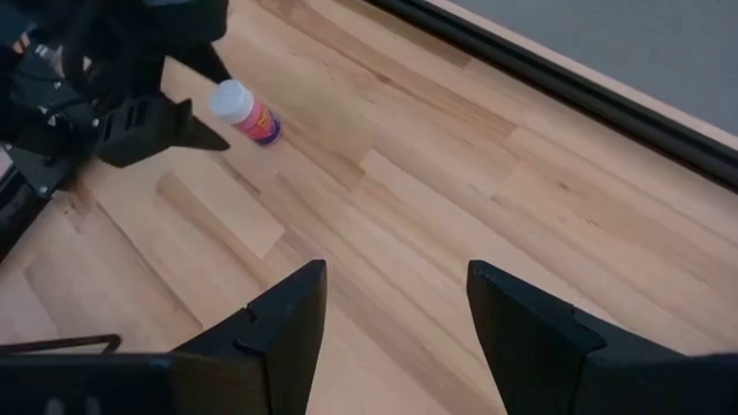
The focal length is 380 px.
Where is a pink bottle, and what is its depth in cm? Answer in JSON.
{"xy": [239, 108], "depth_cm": 34.9}
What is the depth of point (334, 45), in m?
0.425
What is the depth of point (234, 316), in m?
0.071
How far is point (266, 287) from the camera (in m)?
0.381
